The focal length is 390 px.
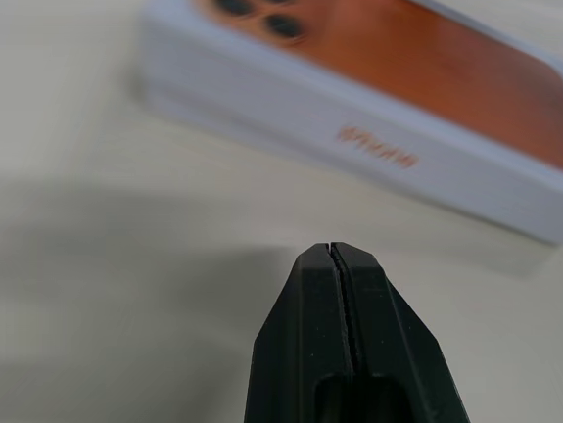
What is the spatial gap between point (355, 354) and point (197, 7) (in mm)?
111

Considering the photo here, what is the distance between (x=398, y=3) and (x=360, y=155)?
7.5 cm

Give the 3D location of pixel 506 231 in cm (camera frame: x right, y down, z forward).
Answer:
(9.5, 0.8, 15.8)

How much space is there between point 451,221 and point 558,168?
4.1 centimetres

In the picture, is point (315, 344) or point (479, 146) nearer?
point (315, 344)

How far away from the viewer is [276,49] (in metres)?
0.121

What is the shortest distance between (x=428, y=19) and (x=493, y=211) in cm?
8.7

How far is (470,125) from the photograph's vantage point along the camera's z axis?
13.1cm

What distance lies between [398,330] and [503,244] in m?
0.117

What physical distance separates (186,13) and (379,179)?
0.088m

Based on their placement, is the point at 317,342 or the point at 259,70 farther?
the point at 259,70

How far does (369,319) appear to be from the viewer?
2.50 inches

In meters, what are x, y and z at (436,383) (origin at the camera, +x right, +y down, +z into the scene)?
(0.023, 0.026, 0.056)

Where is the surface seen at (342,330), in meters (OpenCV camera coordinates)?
(0.010, 0.019, 0.062)

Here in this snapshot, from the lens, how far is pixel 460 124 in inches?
5.09

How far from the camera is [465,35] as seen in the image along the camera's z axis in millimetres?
168

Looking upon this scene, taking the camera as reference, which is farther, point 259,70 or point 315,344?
point 259,70

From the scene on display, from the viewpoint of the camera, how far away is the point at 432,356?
0.060 metres

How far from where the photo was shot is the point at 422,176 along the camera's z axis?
0.142m

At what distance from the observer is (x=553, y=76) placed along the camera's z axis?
0.565 ft

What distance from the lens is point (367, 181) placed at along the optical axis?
0.153 m
